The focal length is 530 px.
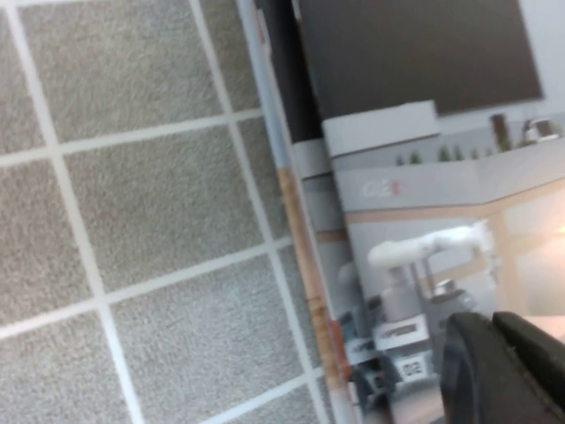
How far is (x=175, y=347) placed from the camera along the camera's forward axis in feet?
0.528

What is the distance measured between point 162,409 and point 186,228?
0.054 meters

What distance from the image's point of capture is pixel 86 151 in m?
0.157

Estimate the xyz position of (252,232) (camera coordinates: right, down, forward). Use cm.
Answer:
(-0.9, 0.5, 17.6)

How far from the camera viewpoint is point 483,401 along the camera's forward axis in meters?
0.077

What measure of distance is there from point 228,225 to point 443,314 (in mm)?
77

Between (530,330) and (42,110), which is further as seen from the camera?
(42,110)

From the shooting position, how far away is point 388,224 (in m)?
0.177

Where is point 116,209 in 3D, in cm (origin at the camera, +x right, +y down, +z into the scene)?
(-4.8, -0.3, 15.8)

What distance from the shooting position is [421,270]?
0.178 m

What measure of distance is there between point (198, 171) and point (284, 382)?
0.074 metres

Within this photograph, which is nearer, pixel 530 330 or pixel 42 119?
pixel 530 330

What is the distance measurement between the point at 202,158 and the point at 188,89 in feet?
0.077

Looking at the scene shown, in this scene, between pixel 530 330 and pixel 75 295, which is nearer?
pixel 530 330

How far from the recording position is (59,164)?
6.02 inches

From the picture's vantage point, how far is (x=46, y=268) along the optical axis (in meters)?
0.147

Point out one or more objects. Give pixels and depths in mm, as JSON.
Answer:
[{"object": "cover", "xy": [424, 177], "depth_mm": 183}]

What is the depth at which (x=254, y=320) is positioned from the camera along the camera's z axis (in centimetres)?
17.2
